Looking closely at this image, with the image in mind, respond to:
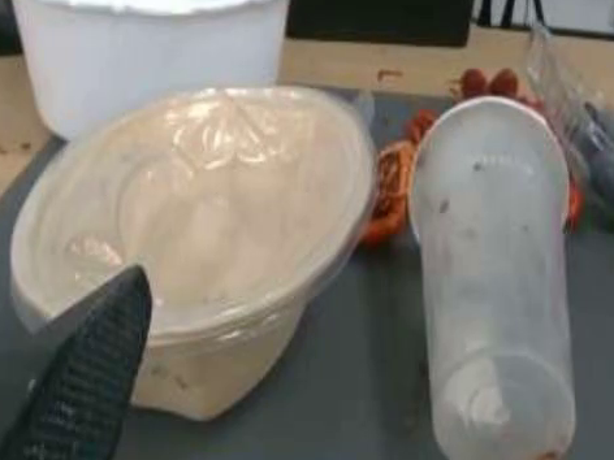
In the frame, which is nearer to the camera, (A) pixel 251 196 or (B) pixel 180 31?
(A) pixel 251 196

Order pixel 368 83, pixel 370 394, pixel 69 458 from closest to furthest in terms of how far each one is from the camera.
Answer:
pixel 69 458
pixel 370 394
pixel 368 83

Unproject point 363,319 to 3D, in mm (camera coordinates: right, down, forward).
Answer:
(31, 36, 338)

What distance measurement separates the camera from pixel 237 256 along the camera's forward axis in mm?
306

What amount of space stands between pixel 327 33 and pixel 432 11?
0.12 meters

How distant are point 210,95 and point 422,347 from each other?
0.549 feet

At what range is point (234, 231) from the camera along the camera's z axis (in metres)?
0.33

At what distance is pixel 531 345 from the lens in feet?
0.77

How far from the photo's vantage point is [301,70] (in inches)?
25.39

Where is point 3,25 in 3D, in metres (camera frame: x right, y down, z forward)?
(-0.290, -0.148, 0.625)

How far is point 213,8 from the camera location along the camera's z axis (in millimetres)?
418

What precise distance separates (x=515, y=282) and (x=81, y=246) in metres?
0.18

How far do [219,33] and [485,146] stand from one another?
0.20m

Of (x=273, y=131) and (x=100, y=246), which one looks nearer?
(x=100, y=246)

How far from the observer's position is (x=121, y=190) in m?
0.31

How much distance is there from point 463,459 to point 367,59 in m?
0.49

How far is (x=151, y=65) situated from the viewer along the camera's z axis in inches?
16.67

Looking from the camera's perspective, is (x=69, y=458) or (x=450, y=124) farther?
(x=450, y=124)

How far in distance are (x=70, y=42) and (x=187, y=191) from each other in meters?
0.14

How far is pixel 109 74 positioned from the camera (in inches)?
16.78

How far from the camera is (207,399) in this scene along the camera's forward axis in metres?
0.26

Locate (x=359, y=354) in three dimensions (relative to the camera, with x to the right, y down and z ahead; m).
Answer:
(0.027, 0.047, 0.317)

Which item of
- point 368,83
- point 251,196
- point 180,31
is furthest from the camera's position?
point 368,83
